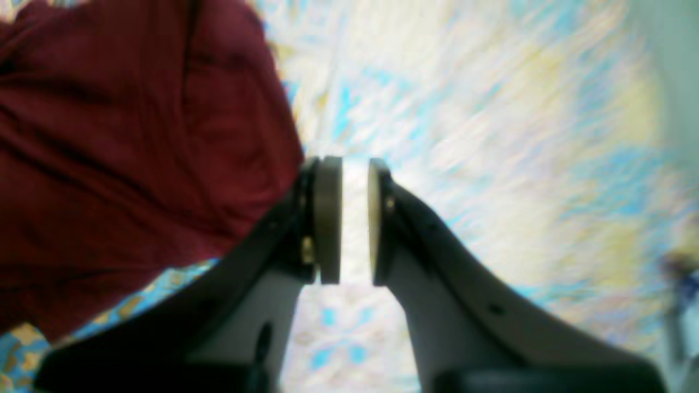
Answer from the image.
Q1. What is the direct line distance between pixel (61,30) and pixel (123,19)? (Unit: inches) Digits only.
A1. 1.3

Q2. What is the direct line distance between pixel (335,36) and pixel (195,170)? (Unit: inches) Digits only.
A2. 5.6

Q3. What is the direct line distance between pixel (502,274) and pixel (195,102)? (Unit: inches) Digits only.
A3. 11.6

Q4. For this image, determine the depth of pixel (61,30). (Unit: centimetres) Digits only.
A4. 16.9

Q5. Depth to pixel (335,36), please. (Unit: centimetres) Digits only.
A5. 22.8

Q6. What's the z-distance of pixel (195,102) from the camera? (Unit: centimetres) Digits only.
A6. 19.4

